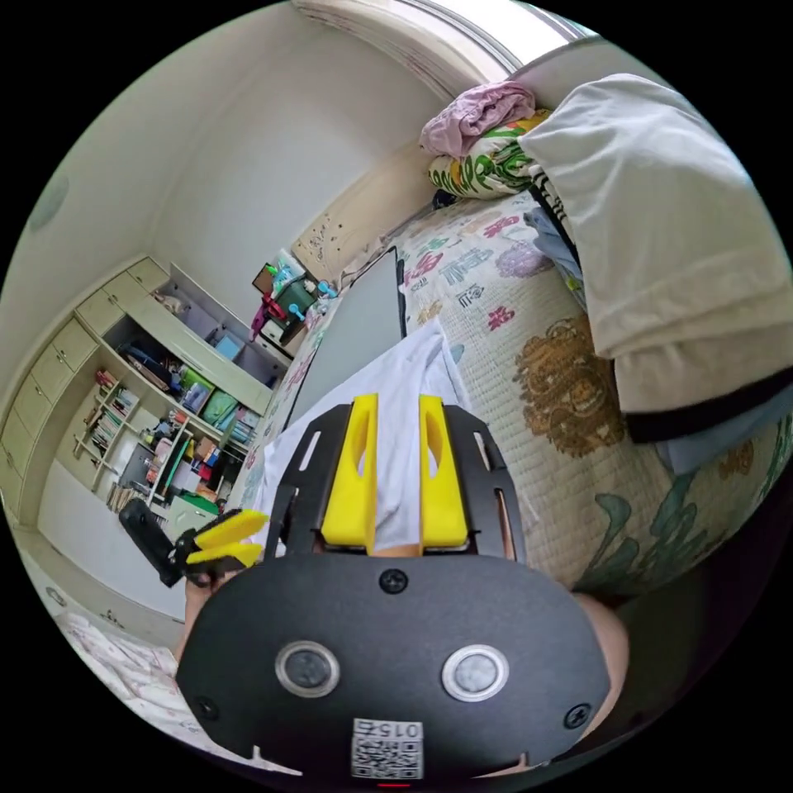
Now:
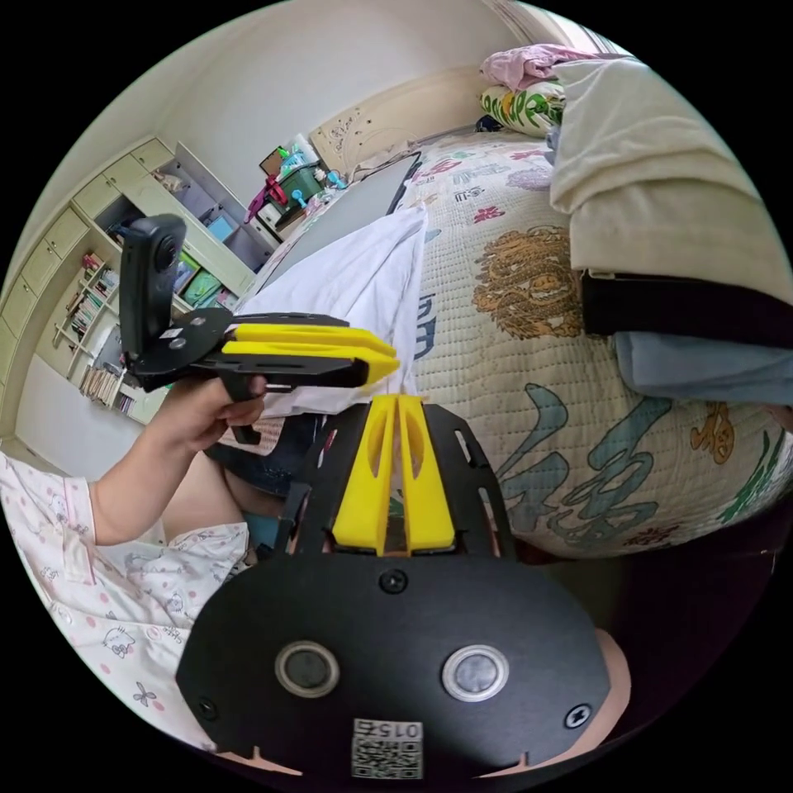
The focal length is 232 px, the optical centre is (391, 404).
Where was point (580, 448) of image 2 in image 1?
[643, 527]
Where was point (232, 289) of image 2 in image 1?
[250, 406]
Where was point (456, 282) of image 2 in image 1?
[503, 406]
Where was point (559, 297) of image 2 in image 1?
[599, 404]
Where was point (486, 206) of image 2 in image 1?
[493, 309]
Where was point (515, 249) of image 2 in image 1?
[544, 359]
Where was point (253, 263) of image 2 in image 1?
[264, 377]
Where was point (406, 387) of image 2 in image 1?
hidden
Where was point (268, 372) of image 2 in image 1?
moved
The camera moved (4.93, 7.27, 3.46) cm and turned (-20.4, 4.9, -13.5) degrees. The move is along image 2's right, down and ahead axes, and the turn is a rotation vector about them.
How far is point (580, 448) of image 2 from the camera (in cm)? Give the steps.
Same point in image 1: (643, 527)
Lens distortion: too large to triangulate
Estimated depth ≈ 12.5 cm
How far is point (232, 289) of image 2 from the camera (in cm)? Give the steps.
Same point in image 1: (250, 406)
Lens distortion: too large to triangulate
Estimated depth ≈ 215.8 cm
